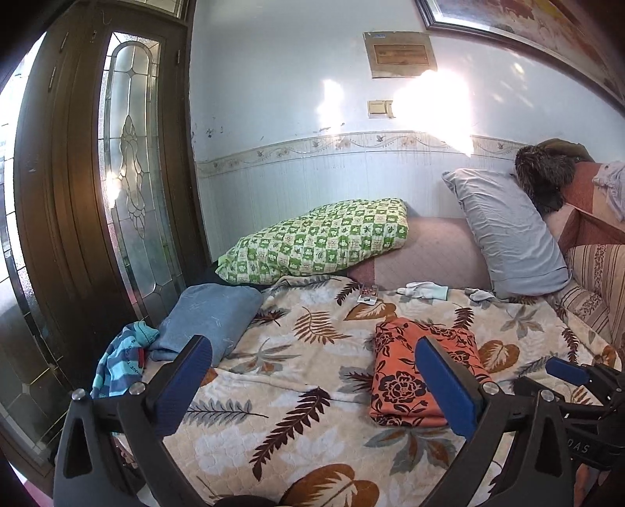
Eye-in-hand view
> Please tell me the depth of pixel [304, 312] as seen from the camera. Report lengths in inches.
28.0 in
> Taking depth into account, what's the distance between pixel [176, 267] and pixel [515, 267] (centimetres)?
146.3 cm
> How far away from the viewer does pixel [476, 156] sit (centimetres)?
80.7 cm
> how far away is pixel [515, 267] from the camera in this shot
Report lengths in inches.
21.5 in
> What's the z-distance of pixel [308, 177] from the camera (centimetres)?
109.7 cm
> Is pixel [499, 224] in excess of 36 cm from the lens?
yes
